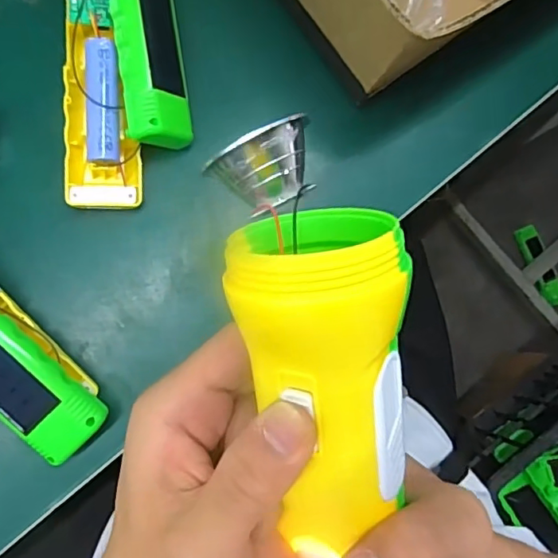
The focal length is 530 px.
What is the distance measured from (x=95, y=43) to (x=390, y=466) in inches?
10.05

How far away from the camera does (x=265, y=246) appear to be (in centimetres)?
16.5

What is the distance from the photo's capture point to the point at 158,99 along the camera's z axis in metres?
0.277

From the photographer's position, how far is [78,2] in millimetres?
280

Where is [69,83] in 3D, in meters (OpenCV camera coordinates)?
(-0.116, -0.108, 0.282)

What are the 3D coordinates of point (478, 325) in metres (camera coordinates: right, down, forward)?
(0.406, 0.098, 1.159)

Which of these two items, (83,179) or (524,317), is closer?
(83,179)

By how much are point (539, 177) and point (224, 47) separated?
3.217ft

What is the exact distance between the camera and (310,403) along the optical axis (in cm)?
15.0

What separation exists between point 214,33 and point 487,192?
909 mm

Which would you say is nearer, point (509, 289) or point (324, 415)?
point (324, 415)

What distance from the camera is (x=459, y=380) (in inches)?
46.23

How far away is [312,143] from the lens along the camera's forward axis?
345mm

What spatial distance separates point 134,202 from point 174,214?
0.098ft

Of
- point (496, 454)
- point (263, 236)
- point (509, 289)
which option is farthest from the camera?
point (509, 289)

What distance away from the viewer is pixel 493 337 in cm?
116.6

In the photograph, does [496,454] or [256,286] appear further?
[496,454]

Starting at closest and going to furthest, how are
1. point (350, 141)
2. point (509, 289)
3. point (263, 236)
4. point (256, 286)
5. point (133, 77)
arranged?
point (256, 286) → point (263, 236) → point (133, 77) → point (350, 141) → point (509, 289)

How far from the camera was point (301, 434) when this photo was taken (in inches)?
5.86

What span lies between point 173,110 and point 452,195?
849mm

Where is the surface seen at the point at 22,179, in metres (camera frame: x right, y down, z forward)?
(-0.153, -0.059, 0.301)

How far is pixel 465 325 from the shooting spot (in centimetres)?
115.5

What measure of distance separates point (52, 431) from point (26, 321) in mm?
60
